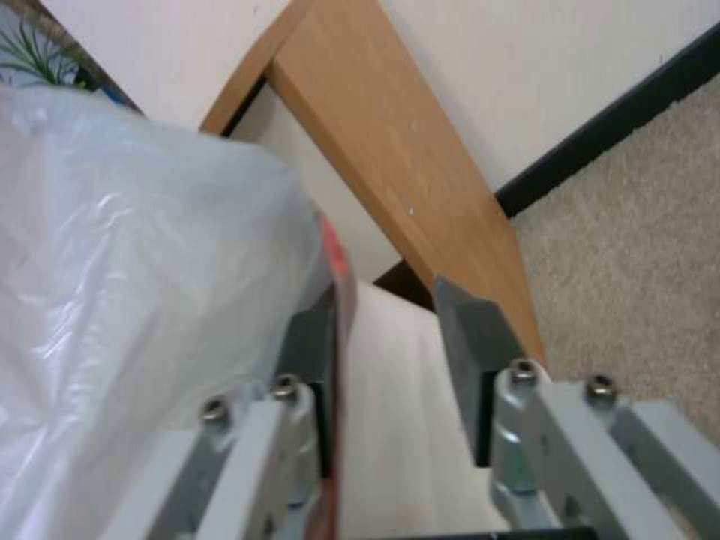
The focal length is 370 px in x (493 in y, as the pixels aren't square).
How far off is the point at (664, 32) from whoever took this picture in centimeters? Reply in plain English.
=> In camera coordinates, the point at (664, 32) has a depth of 52.6 centimeters.
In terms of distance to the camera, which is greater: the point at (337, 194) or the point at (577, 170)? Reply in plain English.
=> Comparing the point at (577, 170) and the point at (337, 194), the more distant object is the point at (577, 170).
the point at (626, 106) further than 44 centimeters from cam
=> Yes
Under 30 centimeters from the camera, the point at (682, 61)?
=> No
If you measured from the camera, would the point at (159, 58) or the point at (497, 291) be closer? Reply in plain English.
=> The nearer to the camera, of the point at (159, 58) and the point at (497, 291), is the point at (497, 291).
